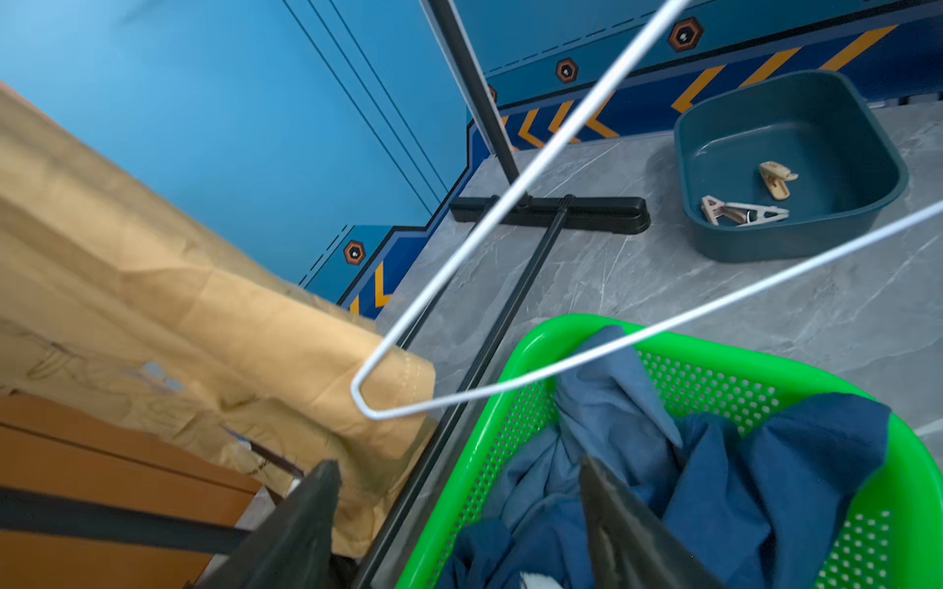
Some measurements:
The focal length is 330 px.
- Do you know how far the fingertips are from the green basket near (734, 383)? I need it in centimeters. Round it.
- 26 cm
